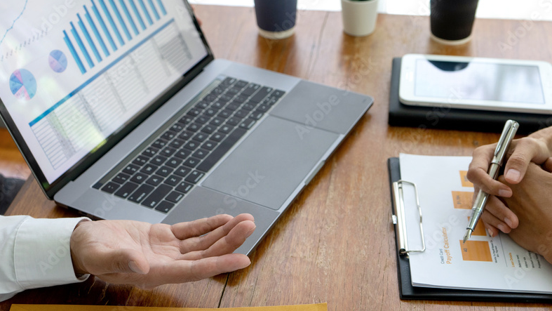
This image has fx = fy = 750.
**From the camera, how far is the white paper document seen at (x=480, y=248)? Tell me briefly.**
About 738 mm.

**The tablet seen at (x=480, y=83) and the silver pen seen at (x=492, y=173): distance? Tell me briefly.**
approx 186 mm

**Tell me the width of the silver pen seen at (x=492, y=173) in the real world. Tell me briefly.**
Best guess: 9 mm.

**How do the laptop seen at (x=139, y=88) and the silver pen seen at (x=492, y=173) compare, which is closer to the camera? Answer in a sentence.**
The silver pen is closest.

